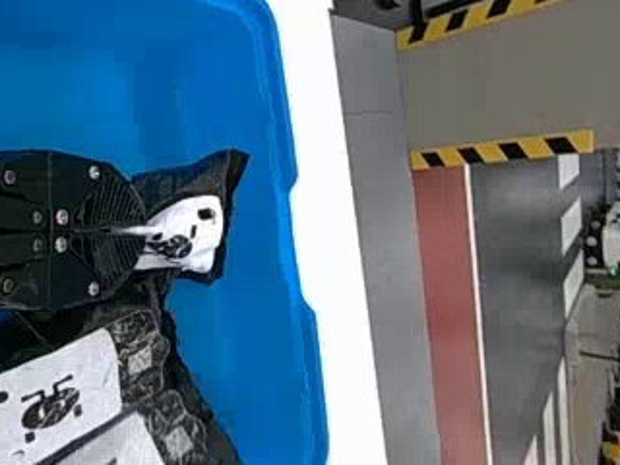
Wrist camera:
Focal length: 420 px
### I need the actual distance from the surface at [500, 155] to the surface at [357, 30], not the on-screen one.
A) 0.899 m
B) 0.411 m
A)

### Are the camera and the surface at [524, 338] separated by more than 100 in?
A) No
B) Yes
B)

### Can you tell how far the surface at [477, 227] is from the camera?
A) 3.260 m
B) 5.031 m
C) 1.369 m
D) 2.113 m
A)

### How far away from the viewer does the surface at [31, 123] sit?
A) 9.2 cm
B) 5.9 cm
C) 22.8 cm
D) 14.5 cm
C)

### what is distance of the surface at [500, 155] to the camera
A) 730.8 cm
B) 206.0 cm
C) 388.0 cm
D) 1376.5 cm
B)

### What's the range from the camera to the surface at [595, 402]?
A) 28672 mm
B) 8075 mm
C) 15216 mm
B)

